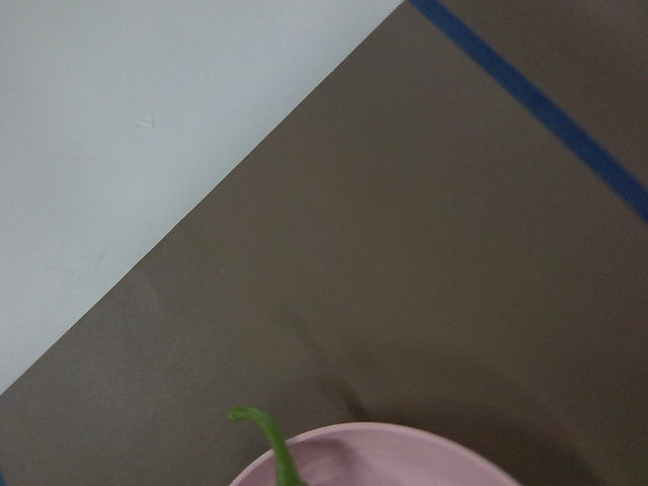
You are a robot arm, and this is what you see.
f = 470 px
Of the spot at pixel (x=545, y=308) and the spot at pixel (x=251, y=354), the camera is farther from the spot at pixel (x=251, y=354).
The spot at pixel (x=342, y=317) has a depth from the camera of 0.25m.
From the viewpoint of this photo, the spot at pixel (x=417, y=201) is 0.24m away.
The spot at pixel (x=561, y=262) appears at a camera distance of 0.22m.
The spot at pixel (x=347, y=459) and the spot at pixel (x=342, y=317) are 0.07m apart.
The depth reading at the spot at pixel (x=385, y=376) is 0.24m.
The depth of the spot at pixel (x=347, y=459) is 0.22m.
